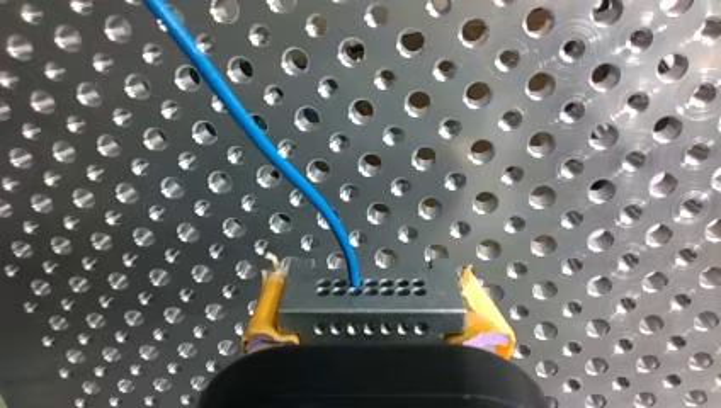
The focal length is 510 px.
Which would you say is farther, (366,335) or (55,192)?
(55,192)

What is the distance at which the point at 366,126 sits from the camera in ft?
0.602

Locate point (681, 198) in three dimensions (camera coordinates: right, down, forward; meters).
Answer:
(0.112, -0.007, 0.181)

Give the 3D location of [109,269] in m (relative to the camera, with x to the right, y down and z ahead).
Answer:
(-0.111, 0.022, 0.226)

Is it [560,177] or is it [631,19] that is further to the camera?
[560,177]

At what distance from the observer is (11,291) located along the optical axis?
23.9 cm

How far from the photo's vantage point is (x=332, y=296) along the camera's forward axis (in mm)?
118

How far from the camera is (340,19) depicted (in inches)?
6.66

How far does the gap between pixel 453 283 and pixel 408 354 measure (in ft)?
0.136

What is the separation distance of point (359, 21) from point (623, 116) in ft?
0.305

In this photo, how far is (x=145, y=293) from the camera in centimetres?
23.0

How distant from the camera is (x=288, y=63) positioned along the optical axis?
0.178 meters

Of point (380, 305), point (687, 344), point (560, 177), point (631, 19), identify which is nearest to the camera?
point (380, 305)

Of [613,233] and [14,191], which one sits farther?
[14,191]

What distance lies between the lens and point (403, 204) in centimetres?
19.5

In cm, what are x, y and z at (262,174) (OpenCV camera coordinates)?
(-3.9, -1.7, 19.8)

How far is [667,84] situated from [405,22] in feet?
0.284

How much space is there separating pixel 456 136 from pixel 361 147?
3.4 cm

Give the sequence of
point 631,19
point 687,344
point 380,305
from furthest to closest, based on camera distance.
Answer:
point 687,344 > point 631,19 > point 380,305

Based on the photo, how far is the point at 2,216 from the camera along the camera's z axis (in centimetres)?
22.0

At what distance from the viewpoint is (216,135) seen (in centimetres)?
19.2

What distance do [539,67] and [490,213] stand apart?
5.4 centimetres

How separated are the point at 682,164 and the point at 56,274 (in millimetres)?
256
